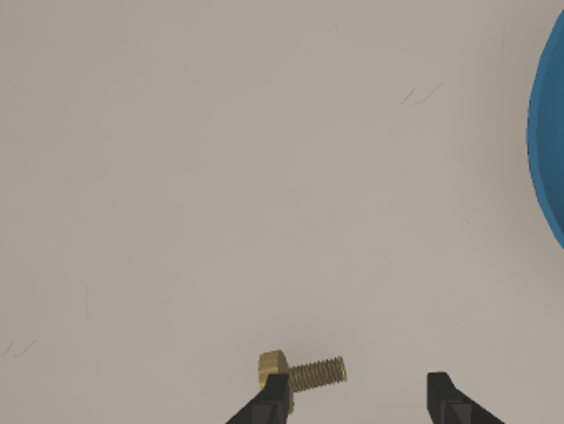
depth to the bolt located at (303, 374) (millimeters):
198
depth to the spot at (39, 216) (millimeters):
227
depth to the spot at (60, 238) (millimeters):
227
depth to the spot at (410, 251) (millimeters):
207
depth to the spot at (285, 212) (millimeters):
213
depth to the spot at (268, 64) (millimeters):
209
